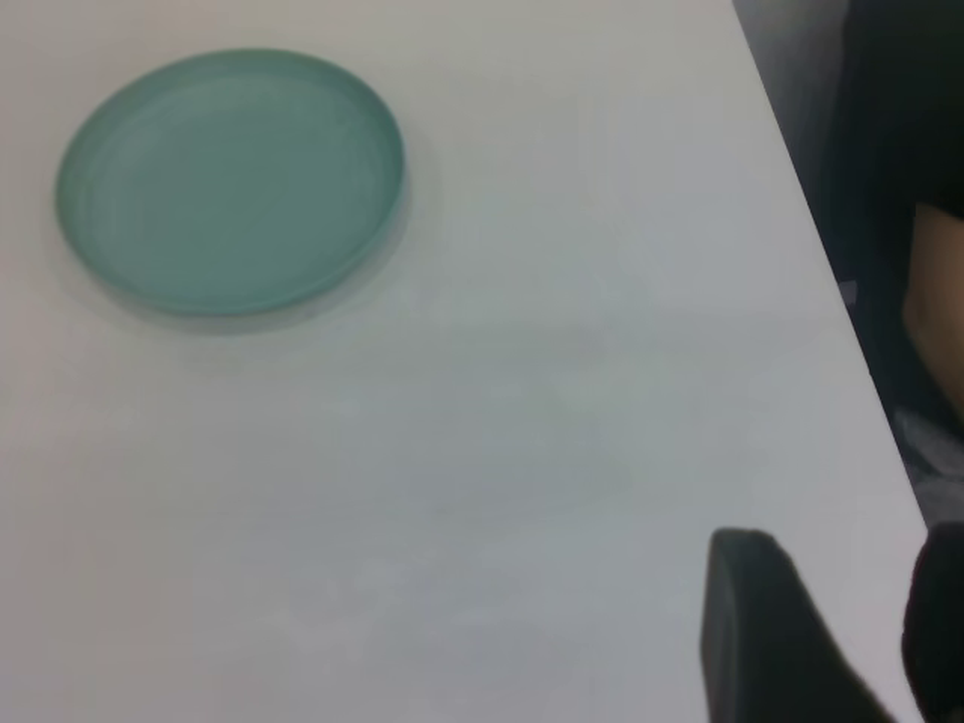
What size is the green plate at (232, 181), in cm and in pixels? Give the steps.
Actual span ≈ 20.4 cm
Edges: (57, 182), (401, 182)
Span in pixels = 401 - 57 = 344 px
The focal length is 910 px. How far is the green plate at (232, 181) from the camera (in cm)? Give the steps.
Depth = focal length × actual span / span in pixels = 910 × 20.4 / 344 = 54.0 cm
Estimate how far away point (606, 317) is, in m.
0.52
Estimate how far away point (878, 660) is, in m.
0.43
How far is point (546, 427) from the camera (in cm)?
48.9
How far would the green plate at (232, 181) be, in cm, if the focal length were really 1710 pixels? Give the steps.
Depth = focal length × actual span / span in pixels = 1710 × 20.4 / 344 = 101.4 cm
